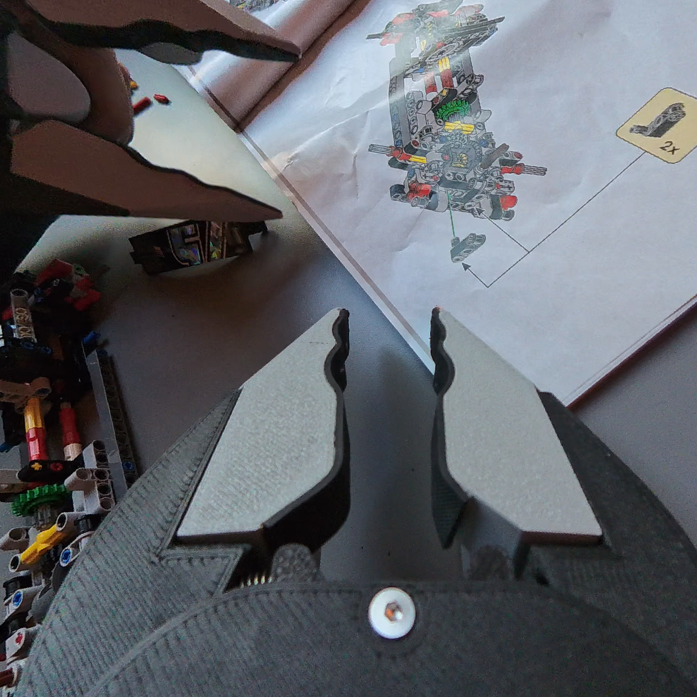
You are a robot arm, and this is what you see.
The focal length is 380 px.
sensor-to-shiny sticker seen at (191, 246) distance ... 9.0 inches
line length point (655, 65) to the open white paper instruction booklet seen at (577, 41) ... 1.4 inches
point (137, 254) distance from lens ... 9.9 inches
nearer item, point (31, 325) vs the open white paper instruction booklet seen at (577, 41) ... the open white paper instruction booklet seen at (577, 41)
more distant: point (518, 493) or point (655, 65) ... point (655, 65)
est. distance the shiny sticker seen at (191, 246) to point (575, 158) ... 7.8 inches
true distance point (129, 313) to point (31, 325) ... 1.9 inches
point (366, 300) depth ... 6.9 inches
